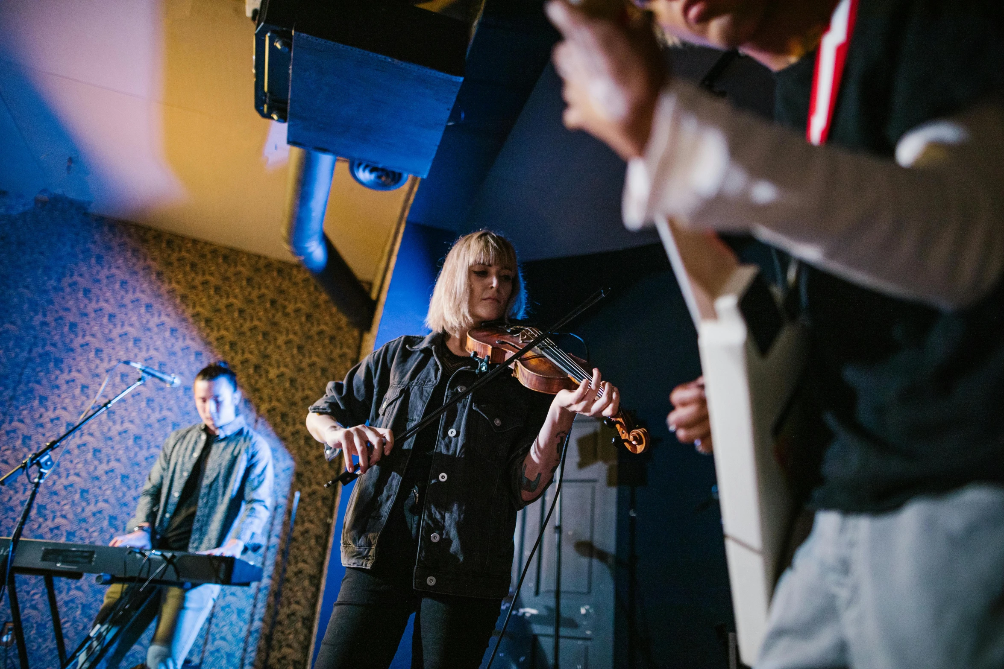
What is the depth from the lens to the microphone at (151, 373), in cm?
343.8
